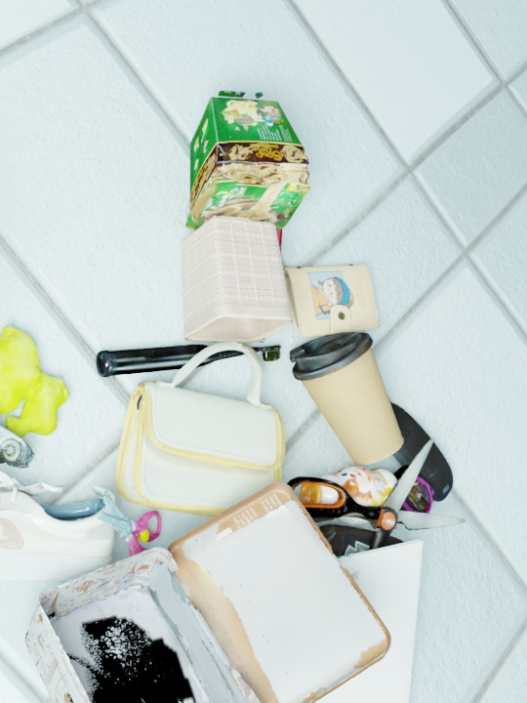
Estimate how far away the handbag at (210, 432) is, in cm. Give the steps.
Edges: (214, 343), (214, 516)
Real size across the view ≈ 17.1 cm
Apparent size = 516 - 343 = 173 px
Focal length ≈ 900 px
Distance from the camera = focal length * real size / apparent size = 900 * 17.1 / 173 = 89.0 cm
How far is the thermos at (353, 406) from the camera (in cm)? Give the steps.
Edges: (326, 334), (368, 465)
Real size across the view ≈ 14.9 cm
Apparent size = sqrt((368 - 326)^2 + (465 - 334)^2) = 138 px
Distance from the camera = focal length * real size / apparent size = 900 * 14.9 / 138 = 97.2 cm
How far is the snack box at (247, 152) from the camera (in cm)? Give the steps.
Edges: (258, 94), (258, 221)
Real size across the view ≈ 13.5 cm
Apparent size = 221 - 94 = 127 px
Distance from the camera = focal length * real size / apparent size = 900 * 13.5 / 127 = 95.7 cm
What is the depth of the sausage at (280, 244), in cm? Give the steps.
Edges: (278, 227), (263, 339)
Real size across the view ≈ 12.4 cm
Apparent size = sqrt((278 - 263)^2 + (339 - 227)^2) = 113 px
Distance from the camera = focal length * real size / apparent size = 900 * 12.4 / 113 = 98.8 cm
